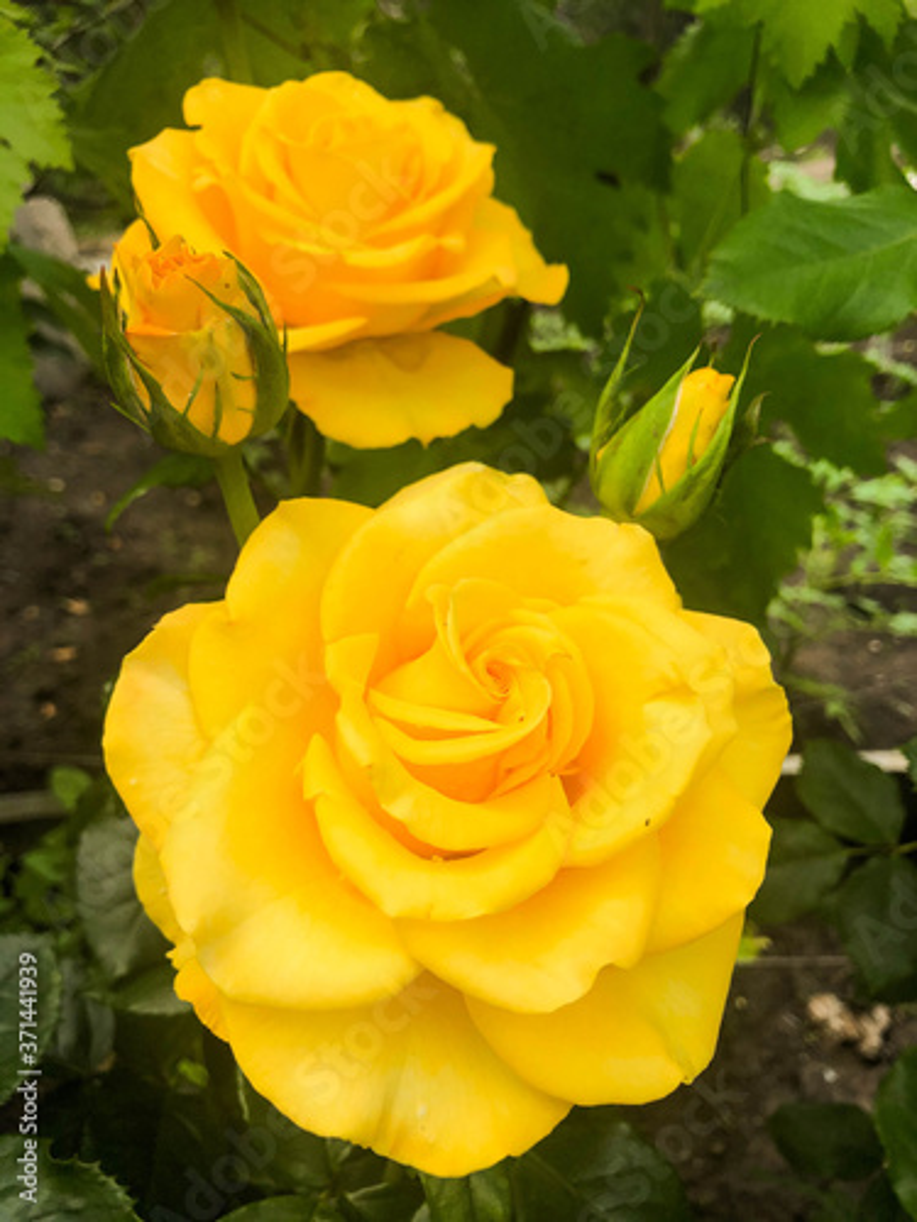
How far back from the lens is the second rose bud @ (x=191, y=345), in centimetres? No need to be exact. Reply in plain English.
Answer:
In camera coordinates, the second rose bud @ (x=191, y=345) has a depth of 27 centimetres.
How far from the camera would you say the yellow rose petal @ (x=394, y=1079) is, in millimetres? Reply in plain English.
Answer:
The yellow rose petal @ (x=394, y=1079) is at a depth of 242 millimetres.
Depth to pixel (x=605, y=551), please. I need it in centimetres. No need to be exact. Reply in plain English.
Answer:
Seen from the camera, pixel (x=605, y=551) lies at a depth of 26 centimetres.
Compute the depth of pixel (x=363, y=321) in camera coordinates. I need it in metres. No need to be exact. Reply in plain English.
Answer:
Looking through the camera, pixel (x=363, y=321) is about 0.30 metres away.
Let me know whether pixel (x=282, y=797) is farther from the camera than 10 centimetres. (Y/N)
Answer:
Y.
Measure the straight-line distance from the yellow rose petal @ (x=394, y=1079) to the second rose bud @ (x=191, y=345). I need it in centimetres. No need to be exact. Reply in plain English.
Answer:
The second rose bud @ (x=191, y=345) lies at a distance from the yellow rose petal @ (x=394, y=1079) of about 12 centimetres.
